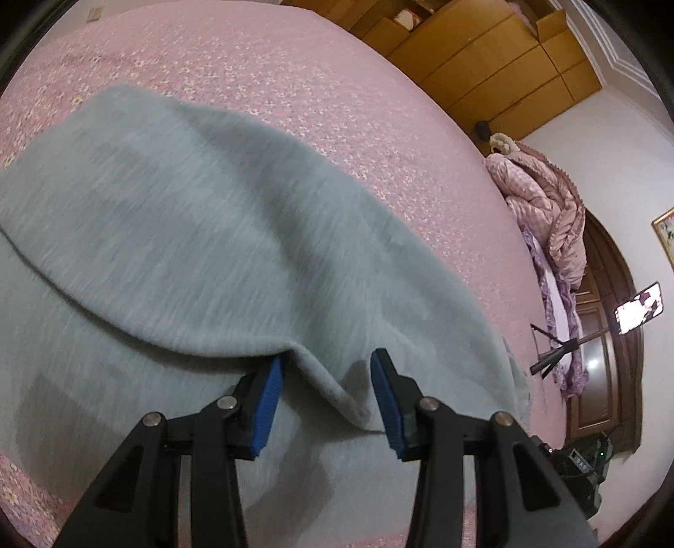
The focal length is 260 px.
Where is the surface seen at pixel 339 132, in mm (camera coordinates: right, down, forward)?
(17, -186, 271)

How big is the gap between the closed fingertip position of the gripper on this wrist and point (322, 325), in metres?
0.016

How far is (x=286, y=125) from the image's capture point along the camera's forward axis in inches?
8.72

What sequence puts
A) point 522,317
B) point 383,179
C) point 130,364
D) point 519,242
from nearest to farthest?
point 130,364 < point 383,179 < point 522,317 < point 519,242

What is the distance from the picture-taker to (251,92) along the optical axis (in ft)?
0.700

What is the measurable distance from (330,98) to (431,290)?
308 mm

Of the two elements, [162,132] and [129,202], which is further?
[162,132]

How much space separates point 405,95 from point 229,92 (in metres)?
0.664

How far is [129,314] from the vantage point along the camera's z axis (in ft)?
0.305

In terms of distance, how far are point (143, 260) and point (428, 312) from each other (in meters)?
0.187

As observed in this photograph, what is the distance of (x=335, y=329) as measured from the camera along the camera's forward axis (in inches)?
5.36

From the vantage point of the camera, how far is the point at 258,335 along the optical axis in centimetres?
12.1

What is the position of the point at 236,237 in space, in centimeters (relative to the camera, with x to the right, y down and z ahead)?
(-4.8, -2.7, 13.4)

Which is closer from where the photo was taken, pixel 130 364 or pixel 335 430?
pixel 130 364

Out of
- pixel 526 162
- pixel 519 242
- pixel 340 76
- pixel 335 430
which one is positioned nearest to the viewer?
pixel 335 430

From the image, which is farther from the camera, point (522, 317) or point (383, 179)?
point (522, 317)

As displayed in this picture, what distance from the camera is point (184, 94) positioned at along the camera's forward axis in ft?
0.538

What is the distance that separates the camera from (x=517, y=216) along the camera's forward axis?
39.66 inches

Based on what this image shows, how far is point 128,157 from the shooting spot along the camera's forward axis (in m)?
0.112

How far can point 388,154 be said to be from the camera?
32.0 centimetres

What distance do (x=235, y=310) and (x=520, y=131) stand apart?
10.406 ft

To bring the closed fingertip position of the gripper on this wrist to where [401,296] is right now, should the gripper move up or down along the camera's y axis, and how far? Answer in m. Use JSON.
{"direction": "up", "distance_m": 0.029}

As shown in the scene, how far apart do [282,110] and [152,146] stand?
0.521 ft

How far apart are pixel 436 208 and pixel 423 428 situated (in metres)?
0.343

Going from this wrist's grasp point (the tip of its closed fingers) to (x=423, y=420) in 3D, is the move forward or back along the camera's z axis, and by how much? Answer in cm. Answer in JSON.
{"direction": "back", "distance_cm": 5.9}

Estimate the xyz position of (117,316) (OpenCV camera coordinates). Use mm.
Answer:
(-94, 13, 89)

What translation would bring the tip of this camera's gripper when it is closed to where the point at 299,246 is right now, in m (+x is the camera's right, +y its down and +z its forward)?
(-0.014, -0.058, 0.015)
